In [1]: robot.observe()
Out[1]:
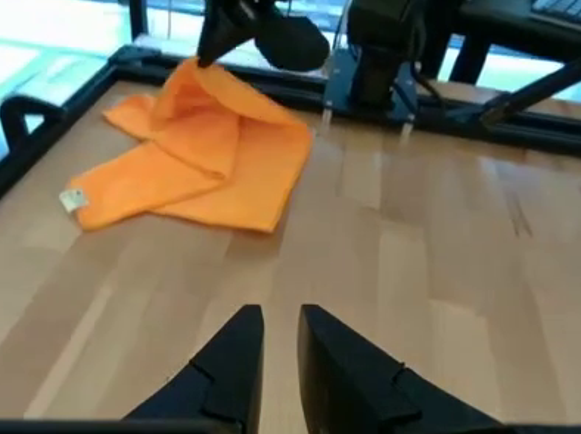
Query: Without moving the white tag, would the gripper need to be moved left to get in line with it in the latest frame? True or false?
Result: true
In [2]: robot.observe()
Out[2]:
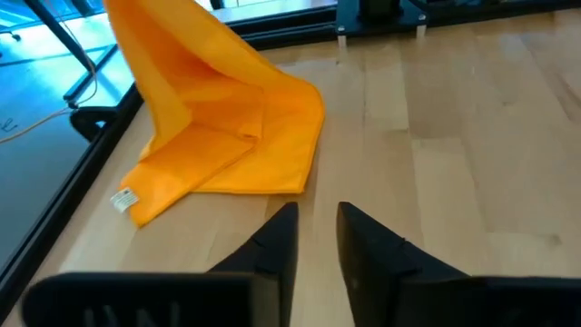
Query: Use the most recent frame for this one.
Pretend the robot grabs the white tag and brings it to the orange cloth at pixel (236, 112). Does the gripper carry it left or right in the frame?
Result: right
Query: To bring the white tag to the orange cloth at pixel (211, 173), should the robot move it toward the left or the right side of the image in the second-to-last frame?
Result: right
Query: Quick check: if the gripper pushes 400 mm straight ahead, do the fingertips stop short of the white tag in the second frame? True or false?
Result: false
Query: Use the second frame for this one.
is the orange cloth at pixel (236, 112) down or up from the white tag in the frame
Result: up
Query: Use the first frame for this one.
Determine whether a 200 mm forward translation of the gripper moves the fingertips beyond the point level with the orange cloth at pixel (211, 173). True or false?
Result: false
